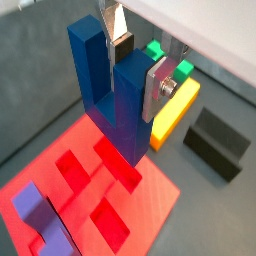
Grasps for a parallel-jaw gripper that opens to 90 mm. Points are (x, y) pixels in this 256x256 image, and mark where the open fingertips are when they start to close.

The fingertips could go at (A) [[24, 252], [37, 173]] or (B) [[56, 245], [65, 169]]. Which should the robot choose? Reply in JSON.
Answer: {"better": "A", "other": "misses"}

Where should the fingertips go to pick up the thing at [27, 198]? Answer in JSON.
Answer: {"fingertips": [[18, 221], [49, 189]]}

